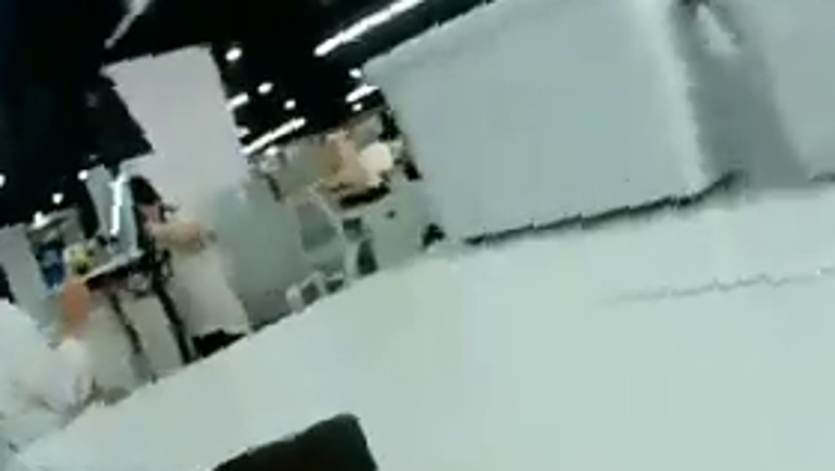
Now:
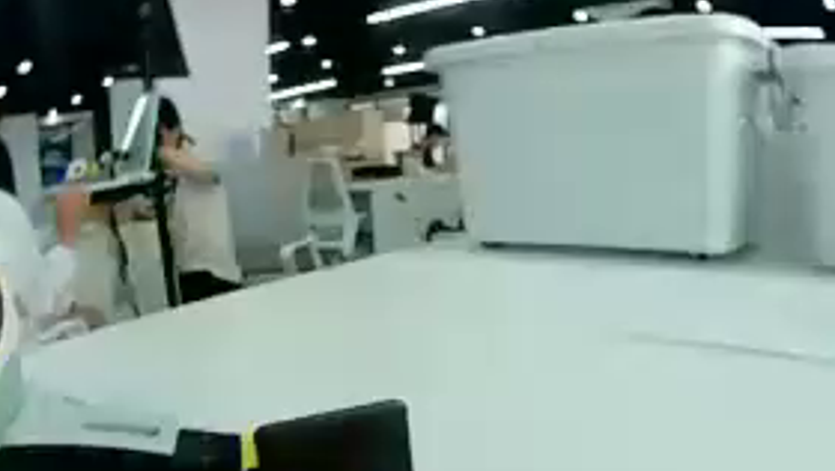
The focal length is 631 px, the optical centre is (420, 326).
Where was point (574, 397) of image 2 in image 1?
[552, 362]
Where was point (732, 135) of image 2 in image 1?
[675, 68]
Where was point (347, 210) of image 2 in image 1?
[342, 240]
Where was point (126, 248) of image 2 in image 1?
[134, 326]
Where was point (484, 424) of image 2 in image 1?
[465, 410]
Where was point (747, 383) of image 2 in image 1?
[727, 303]
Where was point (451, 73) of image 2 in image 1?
[391, 81]
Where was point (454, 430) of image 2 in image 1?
[436, 422]
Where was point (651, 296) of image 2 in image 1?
[628, 245]
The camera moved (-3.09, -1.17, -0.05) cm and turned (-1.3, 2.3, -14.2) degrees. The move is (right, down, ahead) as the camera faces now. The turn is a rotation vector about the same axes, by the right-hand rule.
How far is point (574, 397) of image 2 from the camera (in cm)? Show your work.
Same point in image 1: (552, 362)
Lens distortion: small
Without the rotation = (552, 362) rotated by (1.3, -2.3, 14.2) degrees = (515, 375)
Shift in x = 515 - 574 = -59 px
Pixels from centre = 515 - 420 = 95 px
Depth = (focal length · move right - pixels from centre · move ahead) / shift = (631 · (-3.09) - 95 · (-0.05)) / (-59) = (-1949.79 - (-4.75)) / (-59) = -1945.04 / (-59) = 33.0 cm
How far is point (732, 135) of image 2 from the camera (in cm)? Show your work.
Same point in image 1: (675, 68)
Lens distortion: too large to triangulate
Estimated depth ≈ 59.9 cm
